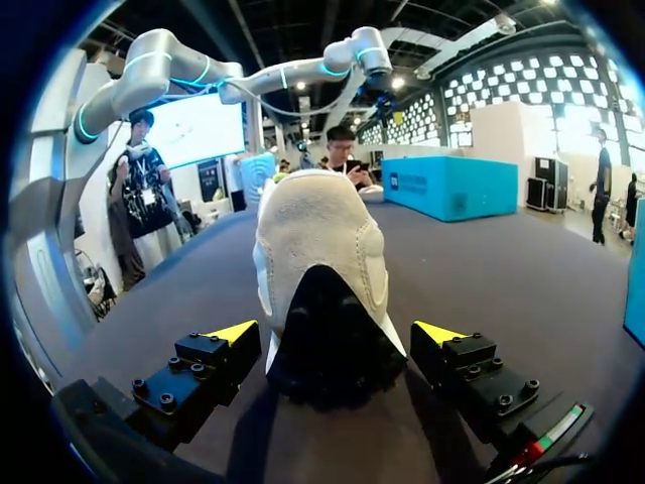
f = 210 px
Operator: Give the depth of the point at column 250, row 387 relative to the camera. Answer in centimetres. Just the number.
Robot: 11.1
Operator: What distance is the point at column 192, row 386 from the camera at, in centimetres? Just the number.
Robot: 4.7
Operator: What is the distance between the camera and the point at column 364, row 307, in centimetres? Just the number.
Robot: 8.9
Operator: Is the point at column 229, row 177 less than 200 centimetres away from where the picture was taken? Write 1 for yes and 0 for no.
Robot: 0
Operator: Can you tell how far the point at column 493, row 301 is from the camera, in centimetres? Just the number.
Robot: 15.9
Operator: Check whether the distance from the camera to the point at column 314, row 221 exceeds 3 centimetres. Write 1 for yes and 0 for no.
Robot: 1
